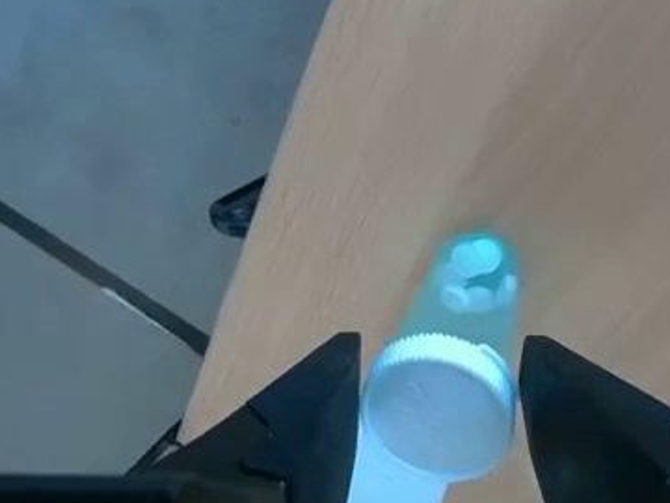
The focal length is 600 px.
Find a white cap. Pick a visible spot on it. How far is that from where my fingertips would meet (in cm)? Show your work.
Where the fingertips would meet: at (444, 364), depth ≈ 11.0 cm
White cap: at (440, 395), depth ≈ 9.7 cm
Ahead = object depth − fingertip depth = 9.7 − 11.0 = -1.3 cm
Right of the fingertips ≈ -0.2 cm
Down from the fingertips ≈ 0.3 cm
Total distance = √(ahead² + right² + down²) = √((-1.3)² + (-0.2)² + 0.3²) = 1.3 cm
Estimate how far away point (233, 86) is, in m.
1.272
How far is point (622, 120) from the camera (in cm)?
12.9
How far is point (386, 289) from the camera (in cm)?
16.6
